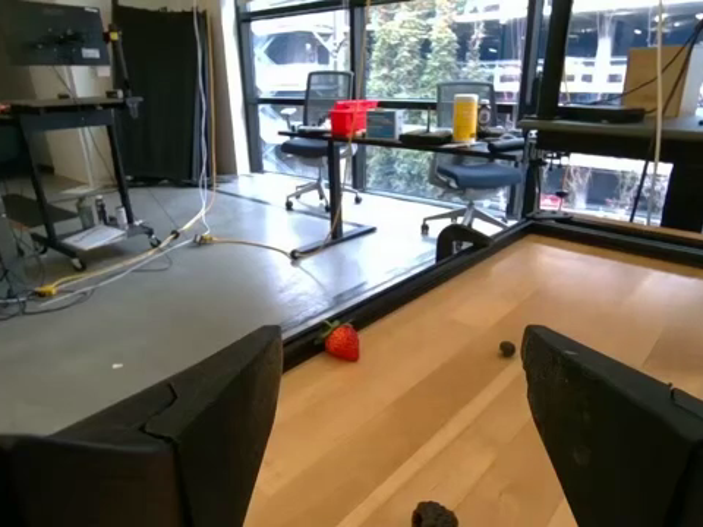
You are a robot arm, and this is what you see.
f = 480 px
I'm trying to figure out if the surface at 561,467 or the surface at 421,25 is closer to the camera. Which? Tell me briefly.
Closer: the surface at 561,467

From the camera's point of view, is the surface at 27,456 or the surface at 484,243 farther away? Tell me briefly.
the surface at 484,243

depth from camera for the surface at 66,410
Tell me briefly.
That's 156.3 cm.

